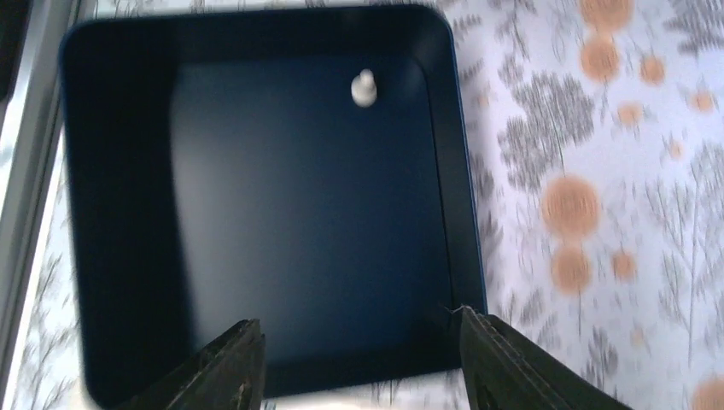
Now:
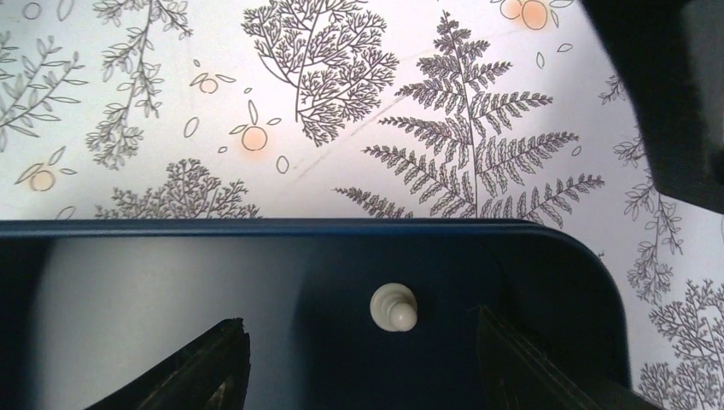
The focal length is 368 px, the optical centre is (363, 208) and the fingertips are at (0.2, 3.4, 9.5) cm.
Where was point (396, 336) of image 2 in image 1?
[364, 109]
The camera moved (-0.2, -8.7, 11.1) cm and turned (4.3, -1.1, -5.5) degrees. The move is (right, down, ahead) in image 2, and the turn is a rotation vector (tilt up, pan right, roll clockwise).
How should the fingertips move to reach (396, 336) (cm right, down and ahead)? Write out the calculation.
Same point in image 1: (364, 109)
Lens distortion: small
With the camera's turn undone = (364, 109) rotated by (-4.3, 1.1, 5.5) degrees = (379, 139)
Disparity in y = 139 - 336 = -197 px
Pixels from centre = 139 - 208 = -69 px
Depth = (focal length × move down - pixels from centre × move ahead) / disparity = (368 × (-8.7) - (-69) × 11.1) / (-197) = (-3201.6 - (-765.9)) / (-197) = -2435.7 / (-197) = 12.4 cm
Right of the camera = (x - centre x) × depth / focal length = (396 - 363) × 12.4 / 368 = 1.1 cm
Down from the camera = (y - centre y) × depth / focal length = (336 - 208) × 12.4 / 368 = 4.3 cm
Offset = (right, down, depth) - fingertips = (1.1, 4.3, 12.4) - (0.2, 3.4, 9.5) = (0.9, 0.9, 2.9) cm
Between the fingers? no
